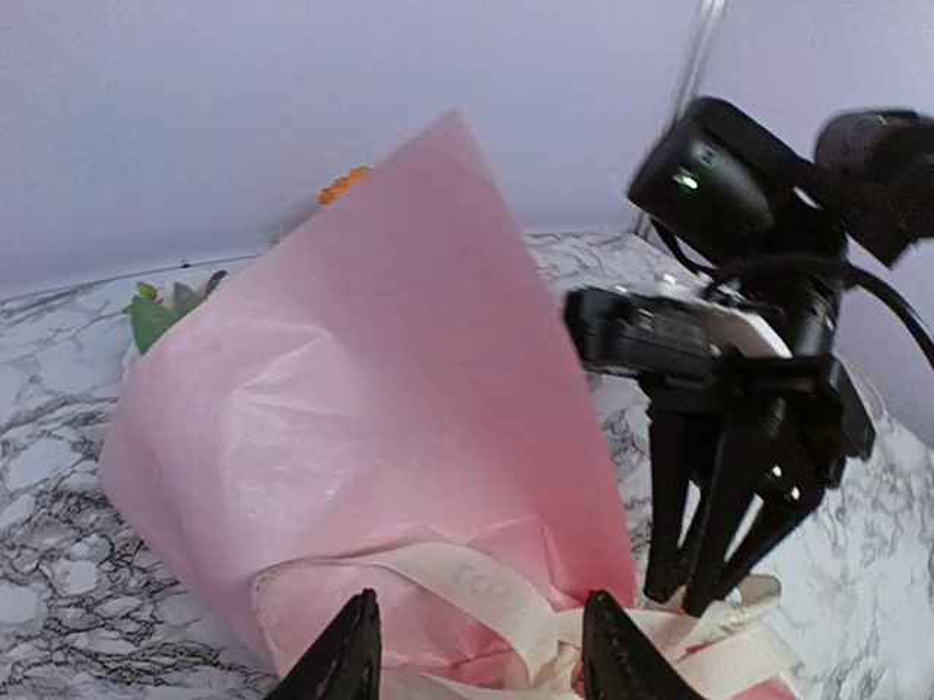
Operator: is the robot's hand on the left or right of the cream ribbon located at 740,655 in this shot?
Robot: Left
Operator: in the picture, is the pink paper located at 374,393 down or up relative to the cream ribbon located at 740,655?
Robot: Up
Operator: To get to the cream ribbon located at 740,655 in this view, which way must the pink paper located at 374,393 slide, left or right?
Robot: Right
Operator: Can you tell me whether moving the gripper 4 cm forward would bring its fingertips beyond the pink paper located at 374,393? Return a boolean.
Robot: False
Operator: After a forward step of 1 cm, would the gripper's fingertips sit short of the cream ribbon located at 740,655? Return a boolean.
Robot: True
